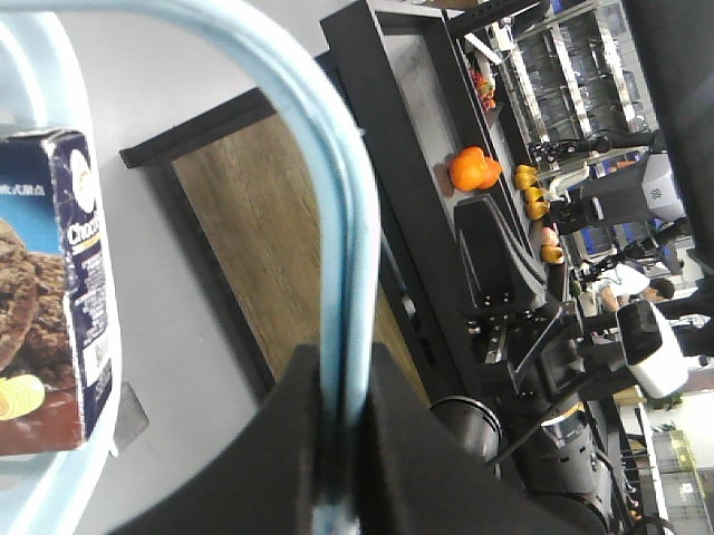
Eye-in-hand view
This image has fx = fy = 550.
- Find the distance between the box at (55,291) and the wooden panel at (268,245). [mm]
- About 1132 mm
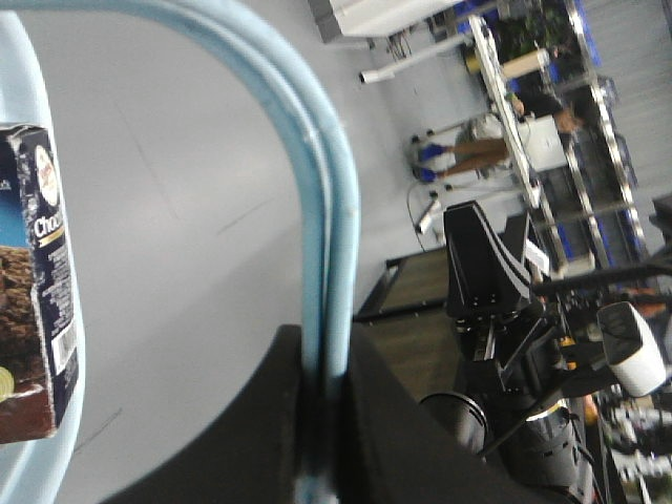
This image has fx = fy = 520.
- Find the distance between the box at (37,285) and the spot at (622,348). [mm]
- About 371 mm
